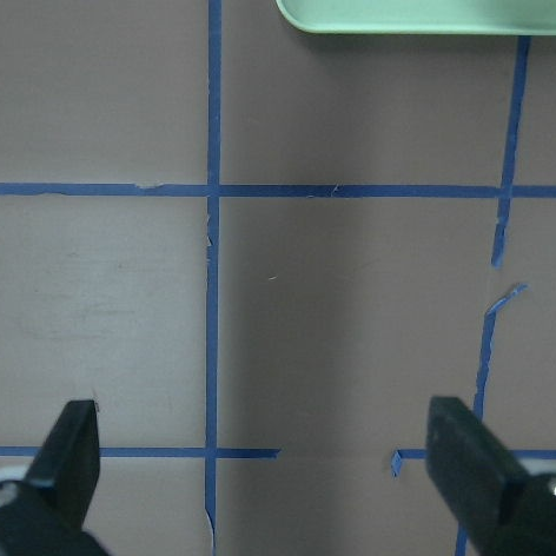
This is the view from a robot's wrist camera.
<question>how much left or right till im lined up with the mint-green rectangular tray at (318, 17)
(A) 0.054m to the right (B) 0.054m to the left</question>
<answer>(A)</answer>
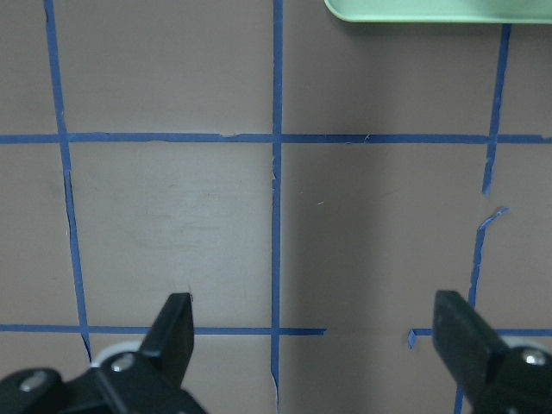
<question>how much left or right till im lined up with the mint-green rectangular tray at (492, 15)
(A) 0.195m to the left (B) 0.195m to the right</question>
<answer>(B)</answer>
